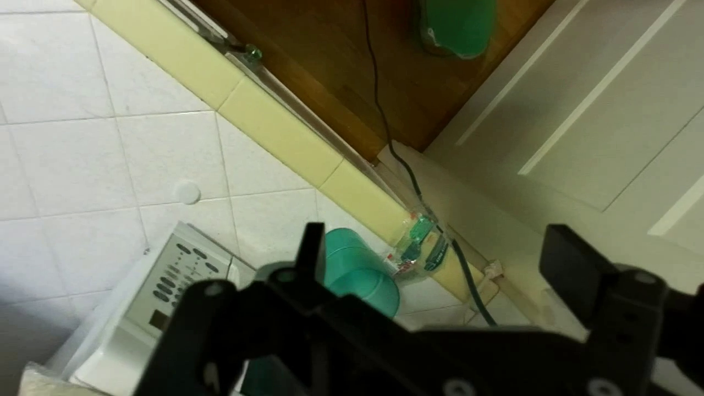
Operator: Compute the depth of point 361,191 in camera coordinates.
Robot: About 21.1 inches from the camera.
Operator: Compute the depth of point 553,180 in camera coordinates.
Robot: About 35.0 inches from the camera.
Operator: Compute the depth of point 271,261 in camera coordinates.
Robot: About 21.8 inches from the camera.
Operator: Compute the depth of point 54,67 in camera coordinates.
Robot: About 16.9 inches from the camera.
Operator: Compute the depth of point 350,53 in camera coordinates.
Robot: About 52.0 inches from the camera.
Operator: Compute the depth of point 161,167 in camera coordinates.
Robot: About 19.1 inches from the camera.
